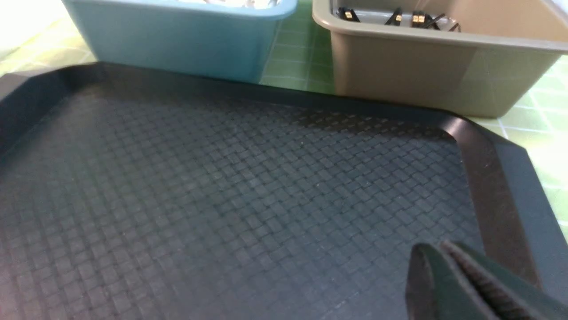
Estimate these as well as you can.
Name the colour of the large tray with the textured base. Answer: Black
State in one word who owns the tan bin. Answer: Unknown
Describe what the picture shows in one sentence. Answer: A large, empty black tray with a woven-looking texture sits in front of a light blue bin and a tan bin holding some dark items, on a green surface, with a dark gripper part at the lower right.
Of the tray at x=222, y=177 and pixel x=504, y=107, is the latter farther from the camera? (Y/N) Answer: Y.
camera distance: pixel x=197, y=171 less than pixel x=146, y=296? (Y/N) Answer: N.
